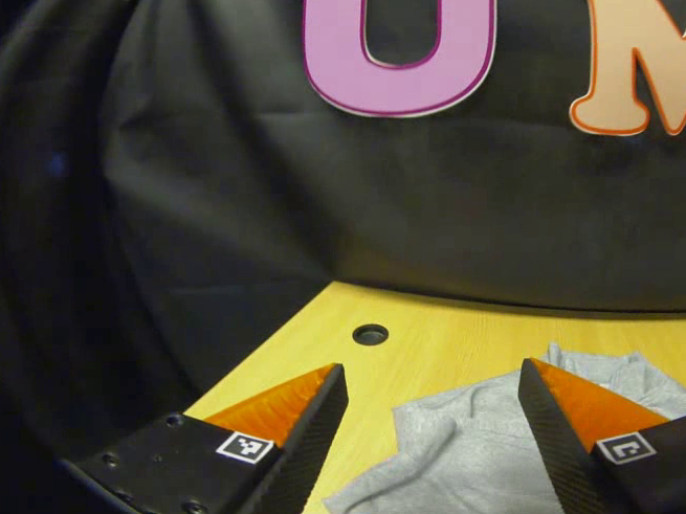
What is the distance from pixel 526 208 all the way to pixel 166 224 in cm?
56.0

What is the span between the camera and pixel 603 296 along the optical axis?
0.368m

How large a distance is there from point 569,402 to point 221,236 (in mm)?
531

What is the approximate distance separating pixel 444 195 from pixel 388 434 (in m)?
0.312

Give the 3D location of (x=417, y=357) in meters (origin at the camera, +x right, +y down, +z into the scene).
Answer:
(0.088, 0.148, 0.405)

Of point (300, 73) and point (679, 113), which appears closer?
point (679, 113)

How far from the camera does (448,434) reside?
0.255 metres

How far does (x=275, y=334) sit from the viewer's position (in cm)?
49.0

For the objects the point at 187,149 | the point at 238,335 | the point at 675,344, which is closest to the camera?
the point at 675,344

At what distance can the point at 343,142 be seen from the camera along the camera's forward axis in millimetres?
393

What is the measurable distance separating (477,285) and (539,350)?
137 millimetres

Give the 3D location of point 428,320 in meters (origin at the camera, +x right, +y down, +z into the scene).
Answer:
(0.122, 0.108, 0.472)

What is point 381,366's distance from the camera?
1.308ft

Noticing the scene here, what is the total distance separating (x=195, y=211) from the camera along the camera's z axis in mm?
519

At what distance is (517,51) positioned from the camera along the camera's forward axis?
24.8 cm

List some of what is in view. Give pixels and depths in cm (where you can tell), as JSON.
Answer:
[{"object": "black cloth wall", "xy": [447, 208], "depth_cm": 38.2}, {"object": "garment", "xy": [460, 471]}]

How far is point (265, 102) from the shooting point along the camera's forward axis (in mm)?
403

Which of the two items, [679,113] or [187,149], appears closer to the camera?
[679,113]
